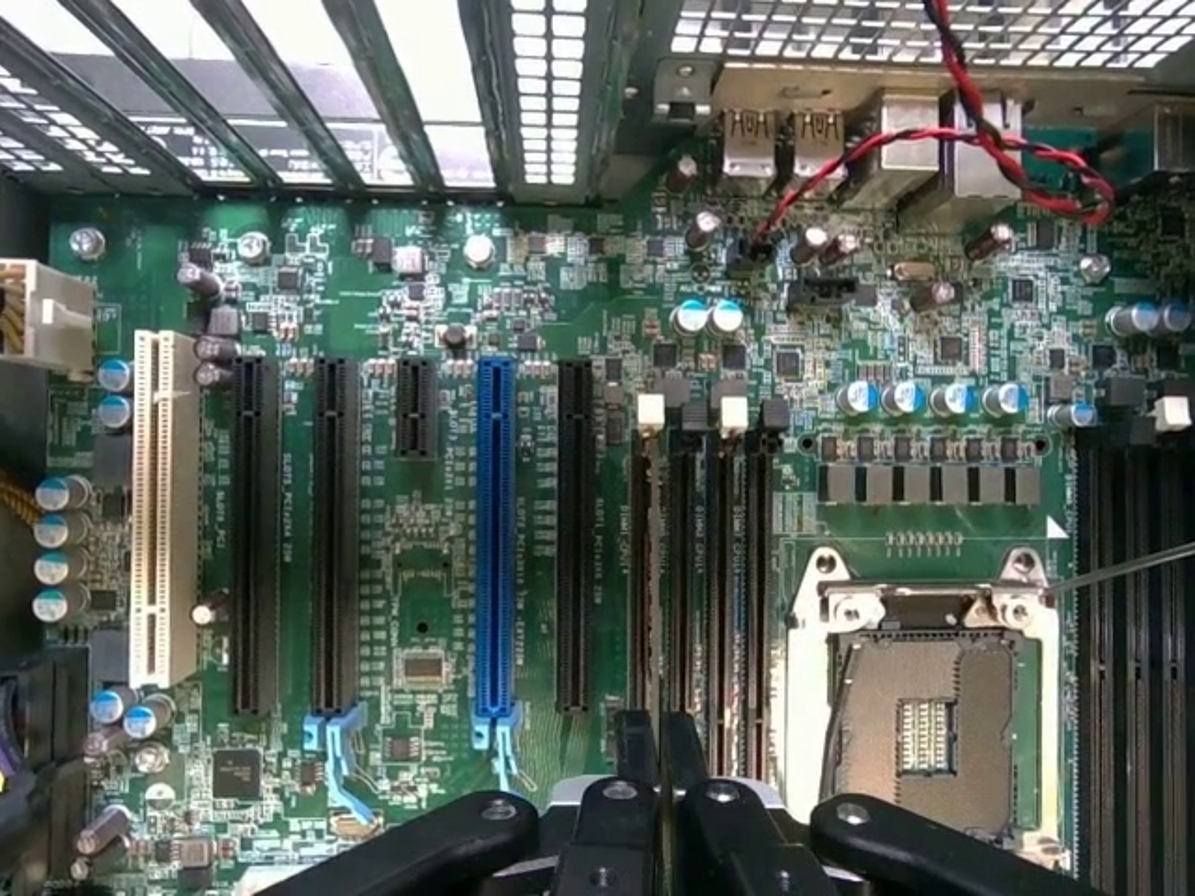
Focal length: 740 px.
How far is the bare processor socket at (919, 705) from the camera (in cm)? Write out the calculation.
Actual span ≈ 7.7 cm
Edges: (783, 705), (1055, 705)
Apparent span = 1055 − 783 = 272 px
Distance = focal length × actual span ÷ apparent span = 740 × 7.7 ÷ 272 = 20.9 cm
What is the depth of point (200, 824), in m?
0.19
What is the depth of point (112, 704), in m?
0.18
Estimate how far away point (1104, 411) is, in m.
0.20
